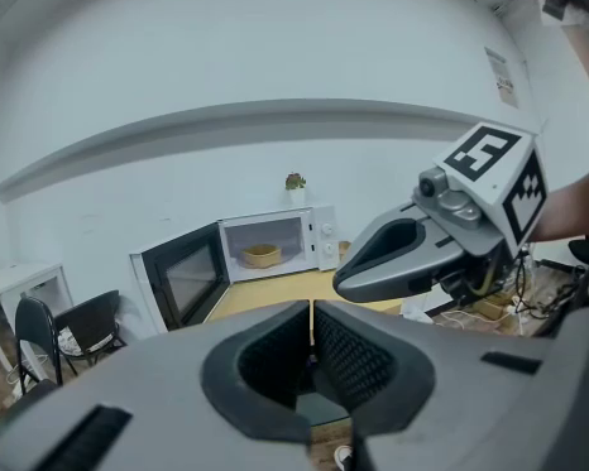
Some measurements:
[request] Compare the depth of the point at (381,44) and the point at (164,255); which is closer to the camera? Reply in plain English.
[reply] Measured from the camera, the closer of the point at (381,44) and the point at (164,255) is the point at (164,255).
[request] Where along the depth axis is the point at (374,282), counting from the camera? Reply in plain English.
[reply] The point at (374,282) appears at a camera distance of 5.3 in.
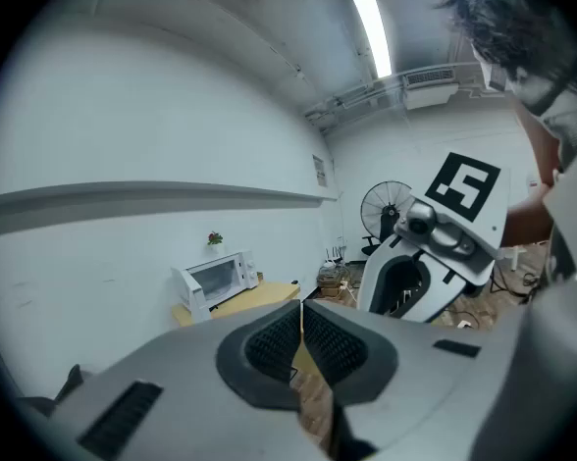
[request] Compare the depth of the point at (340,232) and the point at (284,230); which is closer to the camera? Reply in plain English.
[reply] Measured from the camera, the closer of the point at (340,232) and the point at (284,230) is the point at (284,230).
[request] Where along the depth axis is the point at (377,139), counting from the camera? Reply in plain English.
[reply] The point at (377,139) appears at a camera distance of 93.0 in.
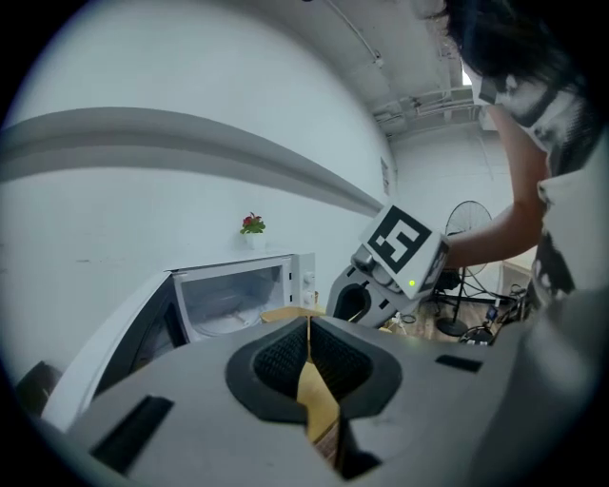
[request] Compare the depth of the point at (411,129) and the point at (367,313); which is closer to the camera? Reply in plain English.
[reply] Measured from the camera, the closer of the point at (411,129) and the point at (367,313) is the point at (367,313).
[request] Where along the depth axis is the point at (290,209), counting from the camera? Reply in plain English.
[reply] The point at (290,209) appears at a camera distance of 34.5 in.
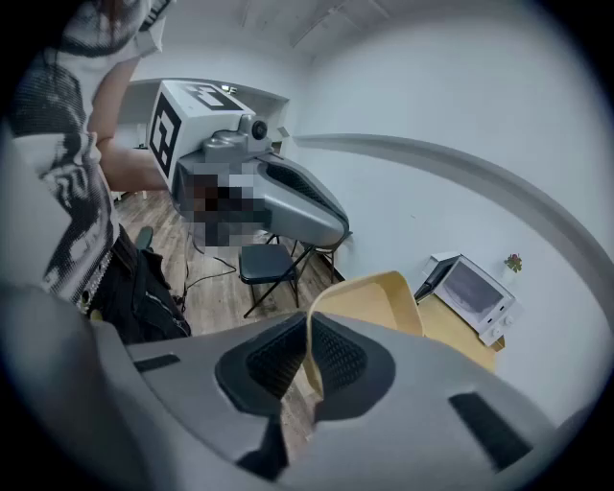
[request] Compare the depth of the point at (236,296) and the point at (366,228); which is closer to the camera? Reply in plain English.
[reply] Measured from the camera, the closer of the point at (236,296) and the point at (366,228) is the point at (236,296).
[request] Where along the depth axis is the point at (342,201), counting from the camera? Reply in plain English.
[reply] The point at (342,201) appears at a camera distance of 62.4 in.
